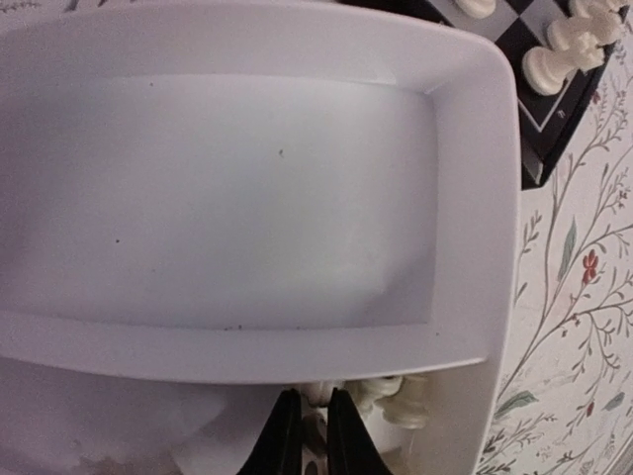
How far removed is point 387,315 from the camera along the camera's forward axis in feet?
0.337

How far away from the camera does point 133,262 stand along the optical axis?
8.9 centimetres

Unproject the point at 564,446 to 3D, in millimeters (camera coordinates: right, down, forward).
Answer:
(143, 123, 129)

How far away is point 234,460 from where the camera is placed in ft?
0.317

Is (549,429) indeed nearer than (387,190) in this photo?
No

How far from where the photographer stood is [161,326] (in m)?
0.092

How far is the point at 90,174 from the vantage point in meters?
0.085

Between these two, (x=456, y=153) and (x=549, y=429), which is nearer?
(x=456, y=153)

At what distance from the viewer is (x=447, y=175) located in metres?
0.099

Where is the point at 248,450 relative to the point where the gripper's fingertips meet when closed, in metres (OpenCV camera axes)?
(-0.023, 0.023, 0.004)

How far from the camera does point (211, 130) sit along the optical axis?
9.1 cm

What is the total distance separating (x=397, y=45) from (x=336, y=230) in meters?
0.054

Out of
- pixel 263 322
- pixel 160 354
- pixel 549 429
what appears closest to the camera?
pixel 160 354

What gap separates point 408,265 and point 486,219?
2.9 centimetres

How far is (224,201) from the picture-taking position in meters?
0.093

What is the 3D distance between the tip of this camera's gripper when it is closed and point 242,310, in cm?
3.6

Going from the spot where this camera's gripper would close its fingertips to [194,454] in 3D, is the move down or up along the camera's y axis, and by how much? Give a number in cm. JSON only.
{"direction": "down", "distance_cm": 2.5}

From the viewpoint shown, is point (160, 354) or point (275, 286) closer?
point (160, 354)

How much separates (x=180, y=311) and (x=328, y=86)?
0.081 m

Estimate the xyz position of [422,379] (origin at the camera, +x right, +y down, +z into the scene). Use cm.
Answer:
(3.5, 4.7, 9.8)

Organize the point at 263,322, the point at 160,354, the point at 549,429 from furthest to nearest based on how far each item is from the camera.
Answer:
1. the point at 549,429
2. the point at 263,322
3. the point at 160,354

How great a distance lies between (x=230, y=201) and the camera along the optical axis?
93mm

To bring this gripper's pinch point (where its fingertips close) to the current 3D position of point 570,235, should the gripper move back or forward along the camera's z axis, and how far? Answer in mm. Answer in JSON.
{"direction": "forward", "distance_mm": 24}

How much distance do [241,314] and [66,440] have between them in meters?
0.090

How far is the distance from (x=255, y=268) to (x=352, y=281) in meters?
0.029

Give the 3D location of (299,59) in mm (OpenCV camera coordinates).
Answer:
(-4, -48, 85)

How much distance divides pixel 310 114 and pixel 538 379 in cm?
14.6
